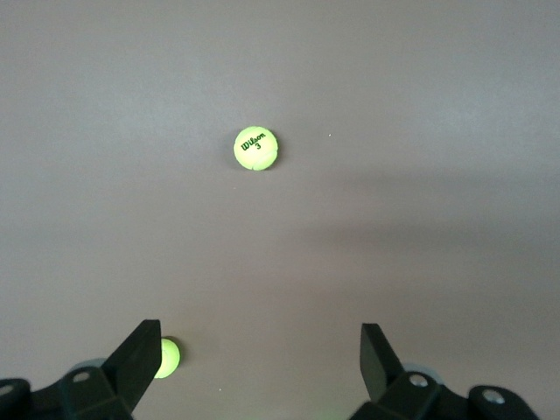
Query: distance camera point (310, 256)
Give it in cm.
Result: 61.1
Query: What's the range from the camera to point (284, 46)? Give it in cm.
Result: 54.1
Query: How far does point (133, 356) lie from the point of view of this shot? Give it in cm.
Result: 12.4
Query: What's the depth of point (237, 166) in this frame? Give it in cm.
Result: 58.1
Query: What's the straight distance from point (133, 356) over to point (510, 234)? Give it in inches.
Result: 25.9
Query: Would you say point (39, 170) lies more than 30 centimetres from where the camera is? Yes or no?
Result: yes
